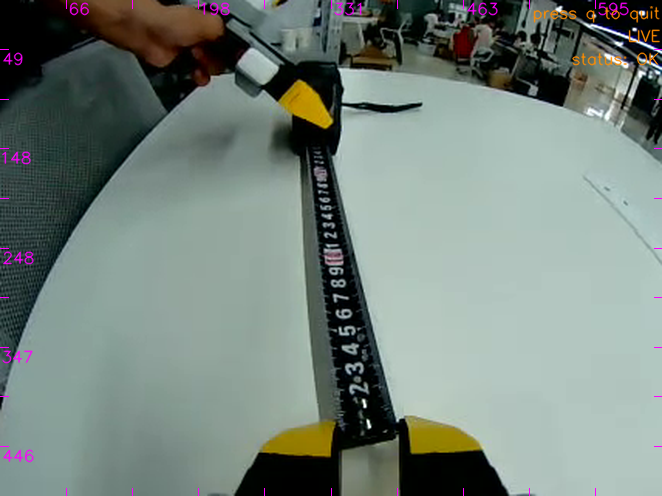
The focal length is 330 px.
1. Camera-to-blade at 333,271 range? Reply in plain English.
Measured from the camera, the blade at 333,271 is 7.4 inches away.
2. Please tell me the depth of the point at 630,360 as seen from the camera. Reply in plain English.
The picture puts the point at 630,360 at a depth of 5.8 inches.
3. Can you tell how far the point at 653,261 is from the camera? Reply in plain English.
The distance from the camera to the point at 653,261 is 9.0 inches.
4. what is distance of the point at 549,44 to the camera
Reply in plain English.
Along the camera's viewing axis, the point at 549,44 is 148.9 inches out.
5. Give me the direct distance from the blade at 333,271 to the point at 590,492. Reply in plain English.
In the real scene, the blade at 333,271 and the point at 590,492 are separated by 7.7 inches, point to point.
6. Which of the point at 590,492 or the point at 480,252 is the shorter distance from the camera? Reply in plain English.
For the point at 590,492 versus the point at 480,252, closer to the camera is the point at 590,492.
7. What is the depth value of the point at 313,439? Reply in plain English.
The point at 313,439 has a depth from the camera of 3.4 inches.
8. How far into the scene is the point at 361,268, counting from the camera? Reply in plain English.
The distance from the camera to the point at 361,268 comes out to 8.2 inches.
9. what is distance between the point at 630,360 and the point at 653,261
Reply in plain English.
The point at 630,360 and the point at 653,261 are 7.0 inches apart.
